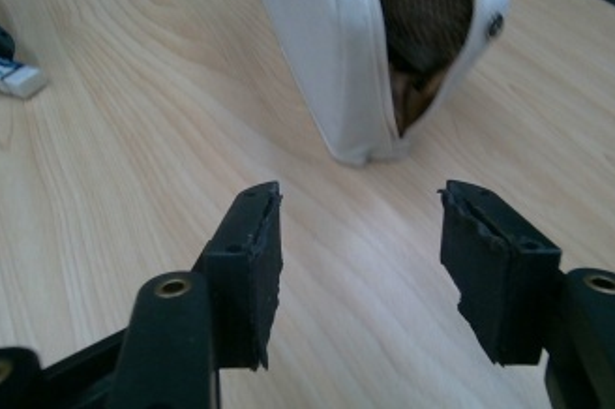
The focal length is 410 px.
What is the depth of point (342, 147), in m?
0.214
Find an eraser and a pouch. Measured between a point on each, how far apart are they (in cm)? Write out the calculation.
Eraser: pixel (14, 77), depth ≈ 23.4 cm
Pouch: pixel (327, 6), depth ≈ 16.9 cm
Offset across the image ≈ 18.2 cm
Depth offset = 23.4 − 16.9 = 6.5 cm
Total distance = √(offset across the image² + depth offset²) = √(18.2² + 6.5²) = 19.3 cm
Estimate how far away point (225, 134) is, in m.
0.234
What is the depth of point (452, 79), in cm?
18.7
